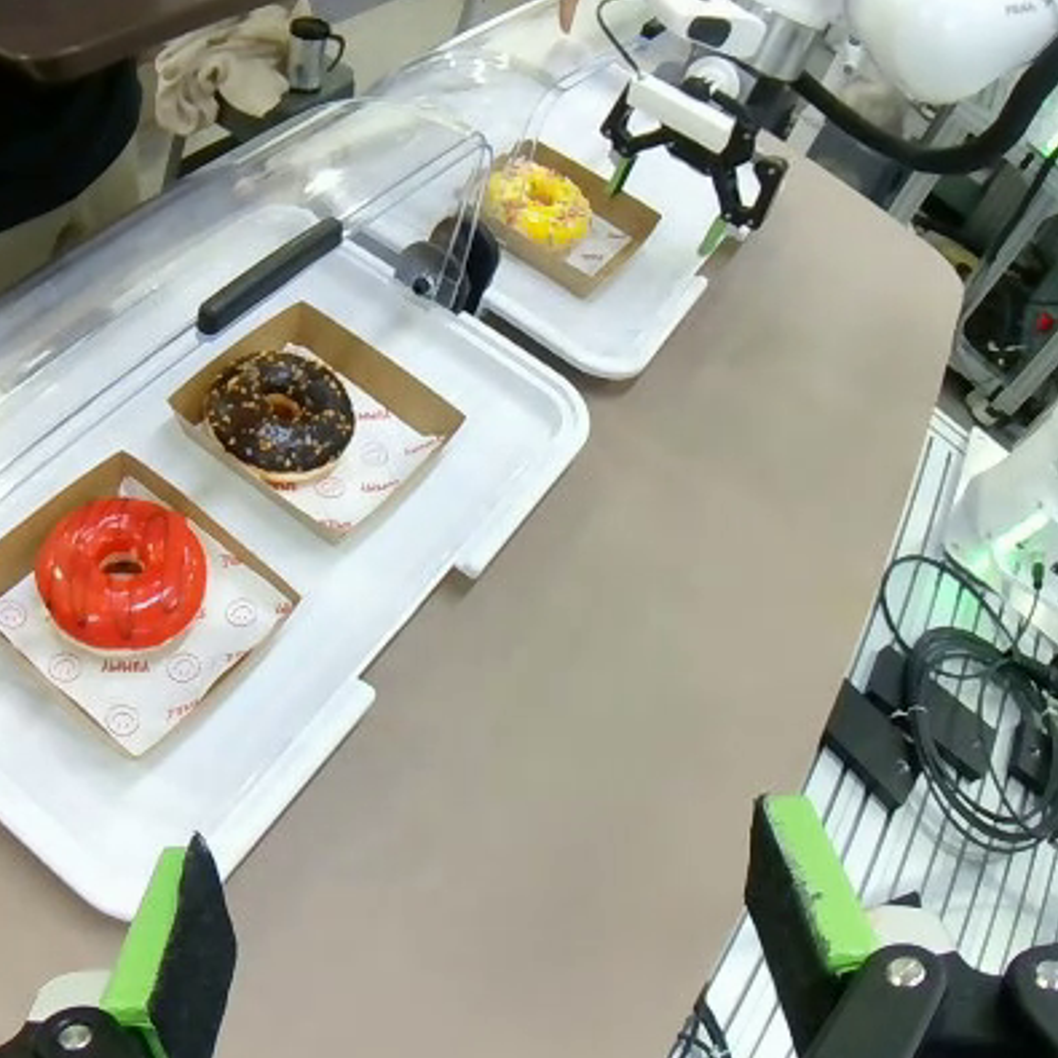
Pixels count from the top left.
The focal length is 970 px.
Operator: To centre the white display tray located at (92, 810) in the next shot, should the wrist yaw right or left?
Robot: Left
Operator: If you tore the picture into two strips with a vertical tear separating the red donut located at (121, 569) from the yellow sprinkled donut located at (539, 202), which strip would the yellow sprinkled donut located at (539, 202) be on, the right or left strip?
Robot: Right
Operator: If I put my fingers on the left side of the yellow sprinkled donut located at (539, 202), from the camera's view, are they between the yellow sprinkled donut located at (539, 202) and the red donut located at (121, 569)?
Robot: Yes
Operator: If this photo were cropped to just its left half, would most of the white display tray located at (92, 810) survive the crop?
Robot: Yes
